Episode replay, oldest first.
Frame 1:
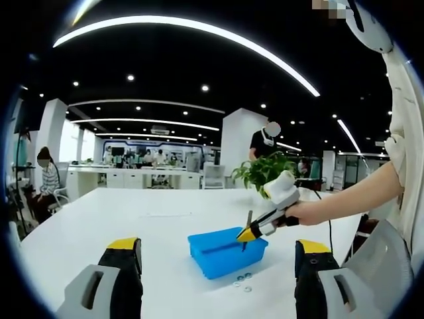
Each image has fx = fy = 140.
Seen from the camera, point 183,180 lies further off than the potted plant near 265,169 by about 213.1 cm.
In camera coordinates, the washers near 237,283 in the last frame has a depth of 21.7 cm.
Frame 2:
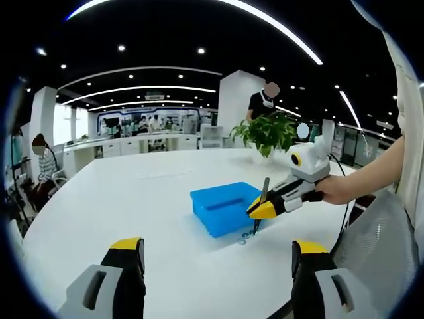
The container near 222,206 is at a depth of 36.1 cm.
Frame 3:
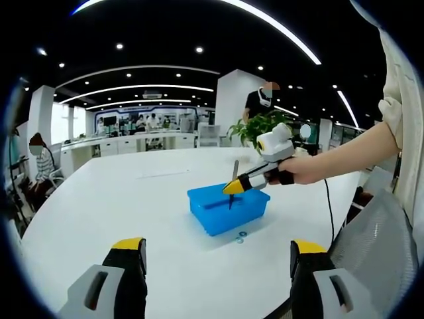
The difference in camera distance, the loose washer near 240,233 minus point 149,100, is -419.4 cm.
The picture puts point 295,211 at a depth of 34.7 cm.
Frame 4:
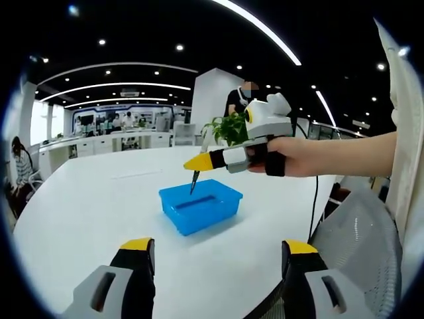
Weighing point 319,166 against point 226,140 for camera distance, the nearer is point 319,166.
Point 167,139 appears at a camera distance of 269.0 cm.
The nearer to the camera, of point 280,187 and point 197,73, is point 280,187.
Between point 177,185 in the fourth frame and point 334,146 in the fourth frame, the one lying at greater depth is point 177,185 in the fourth frame.
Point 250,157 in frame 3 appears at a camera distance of 100.7 cm.
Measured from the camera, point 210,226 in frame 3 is 24.7 cm away.
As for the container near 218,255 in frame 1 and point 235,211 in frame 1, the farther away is point 235,211 in frame 1.
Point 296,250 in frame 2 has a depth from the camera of 8.0 cm.
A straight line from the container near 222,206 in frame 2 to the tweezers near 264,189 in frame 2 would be 15.0 cm long.
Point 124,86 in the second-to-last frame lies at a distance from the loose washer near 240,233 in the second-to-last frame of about 544.9 cm.
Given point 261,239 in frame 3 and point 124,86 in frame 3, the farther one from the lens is point 124,86 in frame 3.
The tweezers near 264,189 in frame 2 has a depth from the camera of 24.6 cm.
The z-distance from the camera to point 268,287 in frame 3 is 14.6 cm.
